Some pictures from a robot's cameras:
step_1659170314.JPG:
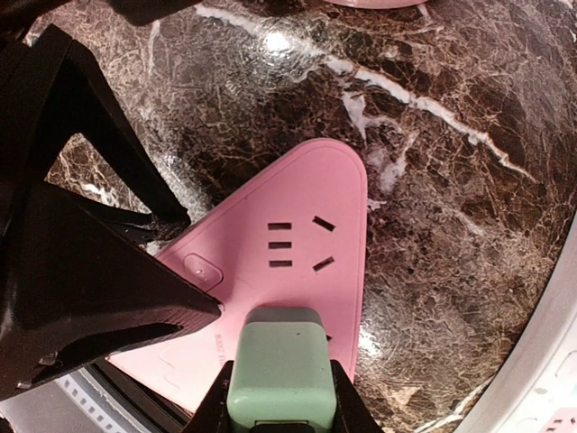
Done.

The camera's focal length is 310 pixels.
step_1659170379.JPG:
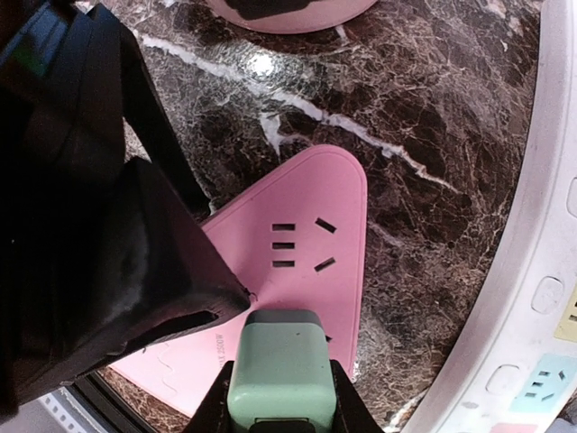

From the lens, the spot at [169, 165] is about 9.7 cm away.
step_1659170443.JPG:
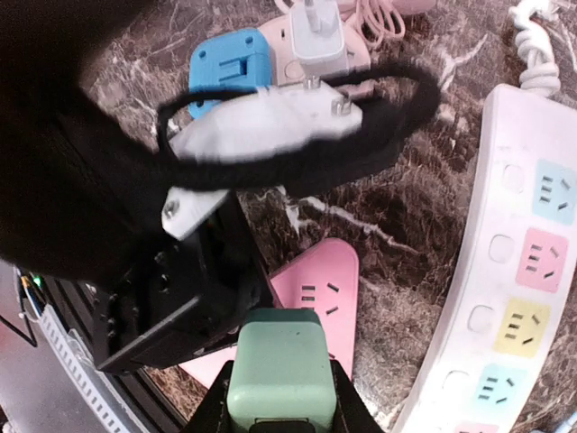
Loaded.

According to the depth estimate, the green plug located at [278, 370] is 7.0 cm from the camera.
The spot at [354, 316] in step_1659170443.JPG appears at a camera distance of 16.8 cm.
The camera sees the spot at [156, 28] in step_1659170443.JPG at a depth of 26.8 cm.
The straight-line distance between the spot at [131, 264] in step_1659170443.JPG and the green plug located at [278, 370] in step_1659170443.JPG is 6.1 cm.
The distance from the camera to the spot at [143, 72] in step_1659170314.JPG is 13.4 cm.
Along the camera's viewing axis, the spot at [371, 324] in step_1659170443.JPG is 19.3 cm out.
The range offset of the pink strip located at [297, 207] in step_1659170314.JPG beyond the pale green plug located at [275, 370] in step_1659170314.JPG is 2.7 cm.
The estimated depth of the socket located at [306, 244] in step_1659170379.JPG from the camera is 10.1 cm.
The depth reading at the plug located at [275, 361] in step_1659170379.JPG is 7.3 cm.
